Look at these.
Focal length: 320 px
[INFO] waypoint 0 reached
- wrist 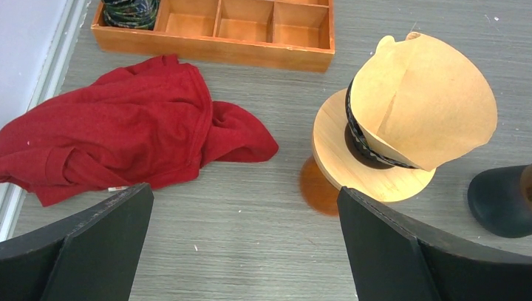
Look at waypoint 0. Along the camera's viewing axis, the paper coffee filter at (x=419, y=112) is 28.1 cm out.
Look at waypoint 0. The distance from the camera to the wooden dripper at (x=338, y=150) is 29.6 cm.
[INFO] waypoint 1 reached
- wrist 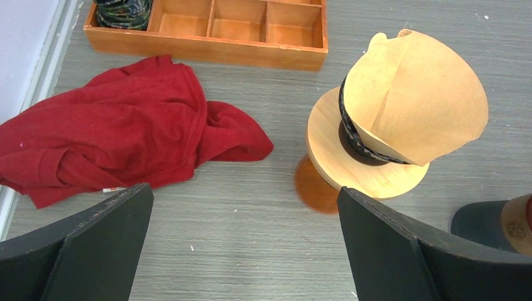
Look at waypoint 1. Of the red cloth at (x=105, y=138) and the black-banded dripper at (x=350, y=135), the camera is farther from the red cloth.
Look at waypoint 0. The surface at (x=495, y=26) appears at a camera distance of 58.4 cm.
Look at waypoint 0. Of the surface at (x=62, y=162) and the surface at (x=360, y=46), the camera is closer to the surface at (x=62, y=162).
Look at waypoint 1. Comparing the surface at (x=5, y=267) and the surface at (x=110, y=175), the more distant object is the surface at (x=110, y=175).
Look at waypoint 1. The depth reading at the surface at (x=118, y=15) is 43.4 cm.
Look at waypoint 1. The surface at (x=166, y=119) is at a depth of 38.6 cm.
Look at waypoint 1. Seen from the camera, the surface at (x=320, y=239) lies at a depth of 40.2 cm.
